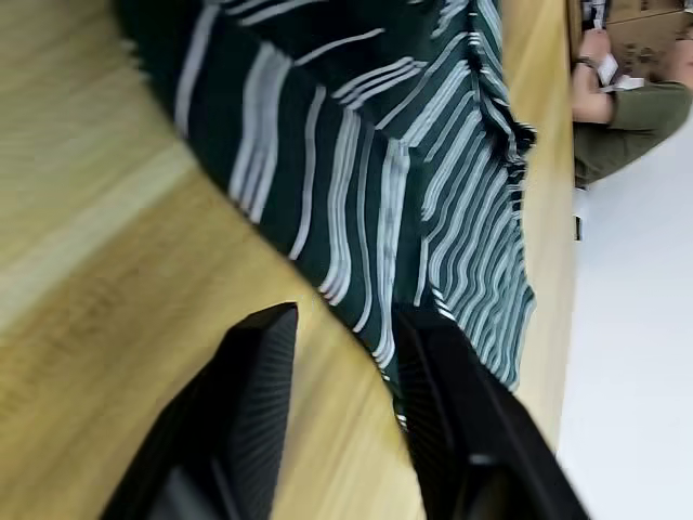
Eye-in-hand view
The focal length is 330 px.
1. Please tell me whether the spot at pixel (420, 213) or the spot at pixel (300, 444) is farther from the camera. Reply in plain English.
That's the spot at pixel (420, 213).
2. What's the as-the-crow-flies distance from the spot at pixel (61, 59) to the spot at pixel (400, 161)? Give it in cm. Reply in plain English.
Straight line: 14.6 centimetres.
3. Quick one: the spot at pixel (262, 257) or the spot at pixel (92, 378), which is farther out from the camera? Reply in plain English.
Looks like the spot at pixel (262, 257).
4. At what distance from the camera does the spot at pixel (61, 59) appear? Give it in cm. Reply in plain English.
It's roughly 7.7 centimetres from the lens.
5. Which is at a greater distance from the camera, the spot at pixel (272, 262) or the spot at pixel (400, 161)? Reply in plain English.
The spot at pixel (400, 161) is further away.
